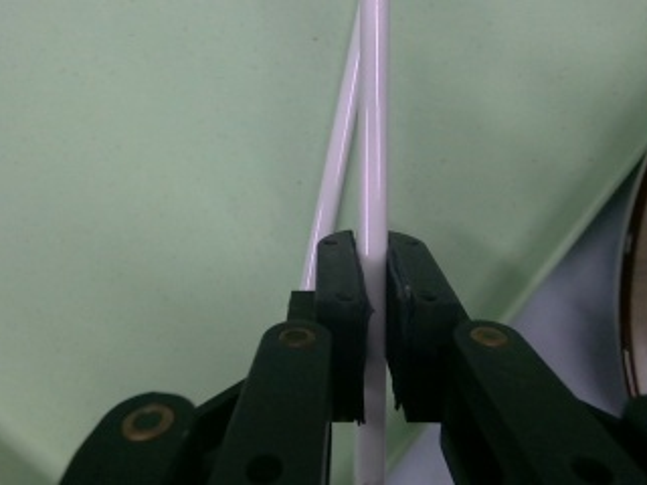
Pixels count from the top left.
<question>Find the distance between point (69,235) and the camera.</question>
<answer>I'd estimate 5 inches.</answer>
<question>At what distance from the camera does point (538,67) appear?</question>
<answer>About 5 inches from the camera.</answer>
<question>distance camera point (239,247)</question>
<answer>That's 5 inches.</answer>
<question>What is the depth value of point (227,164)?</question>
<answer>It's about 5 inches away.</answer>
<question>How far away from the viewer does point (292,205) sit?</question>
<answer>I'd estimate 5 inches.</answer>
<question>Give me the depth of point (429,51).</question>
<answer>Roughly 5 inches.</answer>
<question>Looking at this photo, what's the depth of point (187,132)?</question>
<answer>That's 5 inches.</answer>
